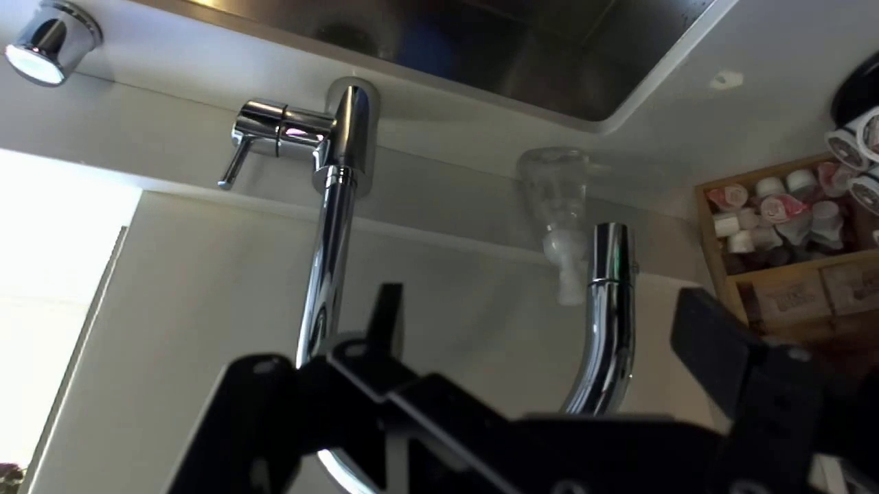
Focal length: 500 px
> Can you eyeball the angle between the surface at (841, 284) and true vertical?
34°
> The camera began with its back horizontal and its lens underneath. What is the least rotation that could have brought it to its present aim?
59°
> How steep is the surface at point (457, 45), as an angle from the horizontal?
78°
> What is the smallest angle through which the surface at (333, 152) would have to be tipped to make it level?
80°
